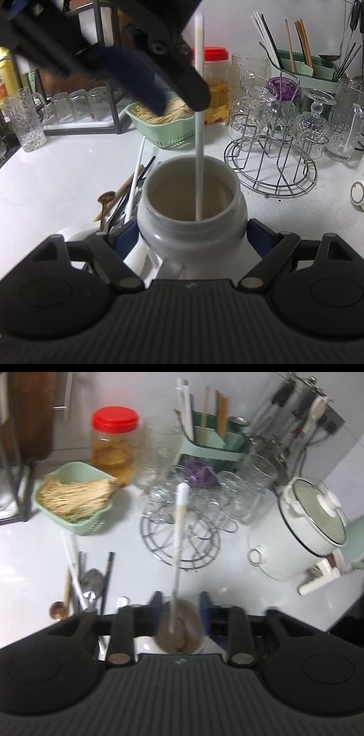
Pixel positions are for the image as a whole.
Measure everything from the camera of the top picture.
Depth to the white ceramic jar seen at (191, 238), please. (Unit: centimeters)

10.6 centimeters

Is pixel (67, 52) at a shallower depth than pixel (64, 183)? (yes/no)

yes

depth of the white countertop seen at (49, 182)
(Unit: centimeters)

34.2 centimeters

Give the 3D distance separating the white countertop seen at (49, 182) and pixel (174, 199). (Unit: centimeters)

31.8 centimeters

I wonder if pixel (174, 199) is further away from the camera than pixel (290, 182). (yes/no)

no

Need to know the nearer one: pixel (258, 189) or pixel (287, 310).

pixel (287, 310)

depth of pixel (136, 207)
(Unit: centimeters)

28.5 centimeters

